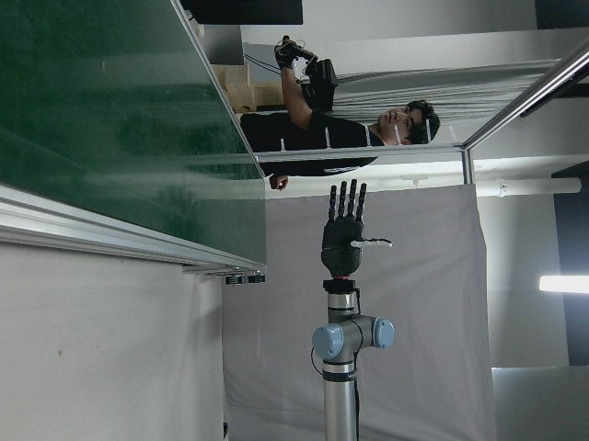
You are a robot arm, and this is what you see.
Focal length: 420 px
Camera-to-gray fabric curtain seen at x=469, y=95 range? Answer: 102.9 in
